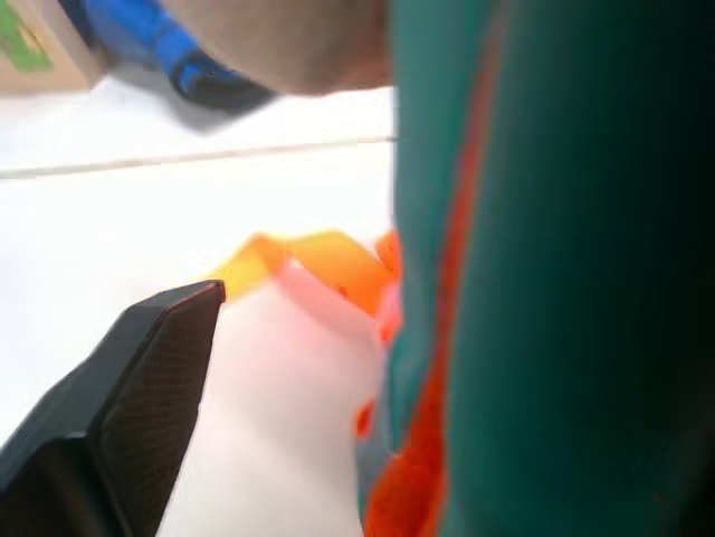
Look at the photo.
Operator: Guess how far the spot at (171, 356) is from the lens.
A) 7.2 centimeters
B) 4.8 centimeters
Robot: A
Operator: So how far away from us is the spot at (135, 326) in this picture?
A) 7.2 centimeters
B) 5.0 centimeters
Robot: A
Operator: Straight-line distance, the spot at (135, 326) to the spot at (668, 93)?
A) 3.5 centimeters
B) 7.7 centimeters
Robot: B
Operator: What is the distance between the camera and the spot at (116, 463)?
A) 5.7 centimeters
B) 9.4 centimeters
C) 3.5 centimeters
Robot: A
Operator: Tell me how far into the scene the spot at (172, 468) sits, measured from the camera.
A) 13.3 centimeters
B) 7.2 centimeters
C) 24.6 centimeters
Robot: B
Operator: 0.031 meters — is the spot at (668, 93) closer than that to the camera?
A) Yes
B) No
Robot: B
